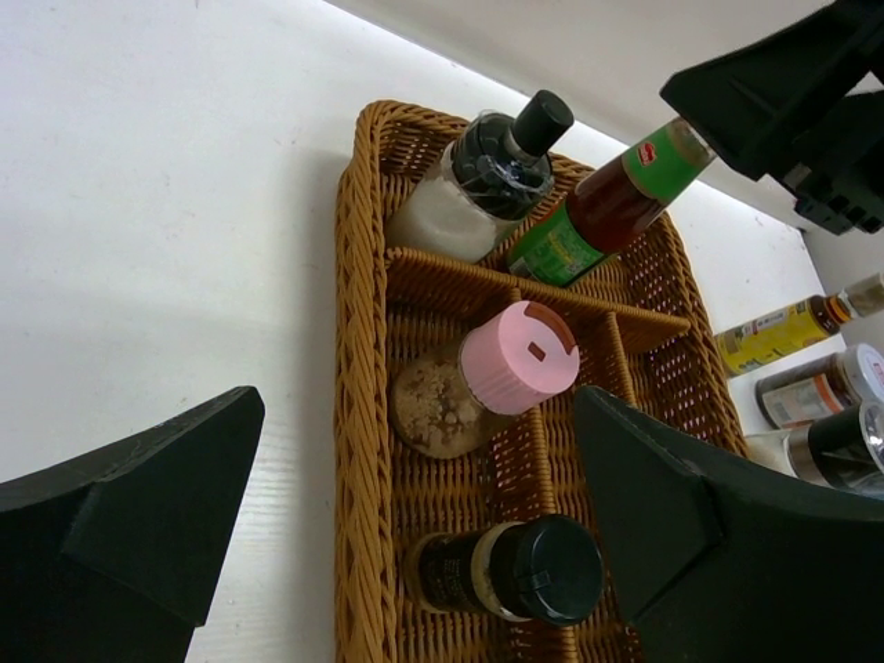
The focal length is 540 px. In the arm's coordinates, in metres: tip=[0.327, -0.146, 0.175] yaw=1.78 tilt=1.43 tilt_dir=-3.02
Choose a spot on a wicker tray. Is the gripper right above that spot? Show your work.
Wicker tray: at (637, 316)
Spot straight below the gripper: (265, 511)
Error right in the picture ≈ 0.228 m
Error up in the picture ≈ 0.147 m
Picture right, in the arm's axes = (cos(yaw), sin(yaw)) = (cos(1.78), sin(1.78)) = (-0.208, 0.978)
Picture up, in the arm's axes = (-sin(yaw), cos(yaw)) = (-0.978, -0.208)
Move = error right × picture right + error up × picture up = 0.228 × (-0.208, 0.978) + 0.147 × (-0.978, -0.208) = (-0.191, 0.192) m
New position = tip + move = (0.327, -0.146) + (-0.191, 0.192) = (0.136, 0.046) m
Distance to move = √((-0.191)² + 0.192²) = 0.271 m
Lined up (within 0.02 m)? 0.271 ≥ 0.02, so no
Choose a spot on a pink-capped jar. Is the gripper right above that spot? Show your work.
Pink-capped jar: at (467, 387)
Spot straight below the gripper: (265, 511)
Error right in the picture ≈ 0.069 m
Error up in the picture ≈ 0.050 m
Picture right, in the arm's axes = (cos(yaw), sin(yaw)) = (cos(1.78), sin(1.78)) = (-0.208, 0.978)
Picture up, in the arm's axes = (-sin(yaw), cos(yaw)) = (-0.978, -0.208)
Move = error right × picture right + error up × picture up = 0.069 × (-0.208, 0.978) + 0.050 × (-0.978, -0.208) = (-0.063, 0.057) m
New position = tip + move = (0.327, -0.146) + (-0.063, 0.057) = (0.264, -0.089) m
Distance to move = √((-0.063)² + 0.057²) = 0.085 m
Lined up (within 0.02 m)? 0.085 ≥ 0.02, so no
